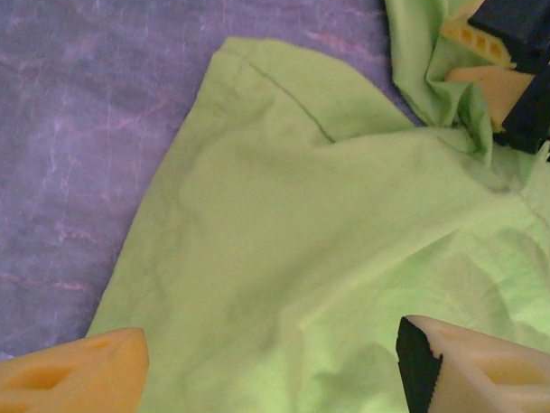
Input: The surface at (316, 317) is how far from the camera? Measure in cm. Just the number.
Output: 23.5
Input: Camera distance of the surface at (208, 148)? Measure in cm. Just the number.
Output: 21.3
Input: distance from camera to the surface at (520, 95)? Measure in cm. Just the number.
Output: 24.7
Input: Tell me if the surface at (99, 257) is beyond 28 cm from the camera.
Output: no
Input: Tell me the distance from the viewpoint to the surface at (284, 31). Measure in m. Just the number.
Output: 0.240
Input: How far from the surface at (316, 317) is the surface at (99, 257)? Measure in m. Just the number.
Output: 0.138
